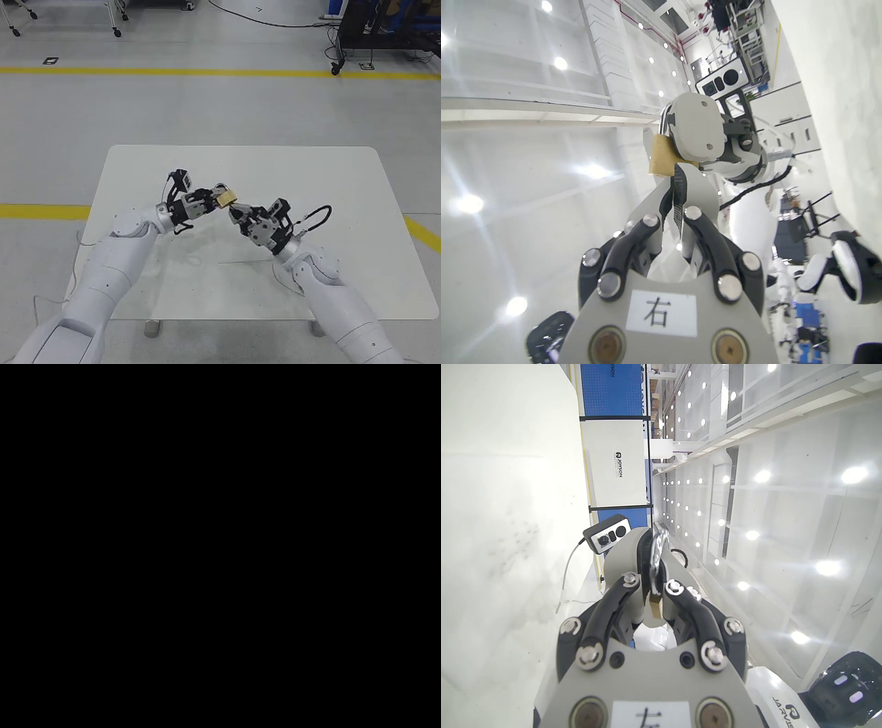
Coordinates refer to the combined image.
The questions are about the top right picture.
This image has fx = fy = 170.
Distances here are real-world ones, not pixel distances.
[INFO] point-to-point distance pixel 656,84–pixel 573,30: 263 centimeters
[INFO] line length pixel 617,223 to pixel 575,16: 496 centimeters
[INFO] pixel 524,66 depth: 266 centimeters
[INFO] pixel 560,48 depth: 323 centimeters
[INFO] pixel 617,223 depth (from camera): 353 centimeters
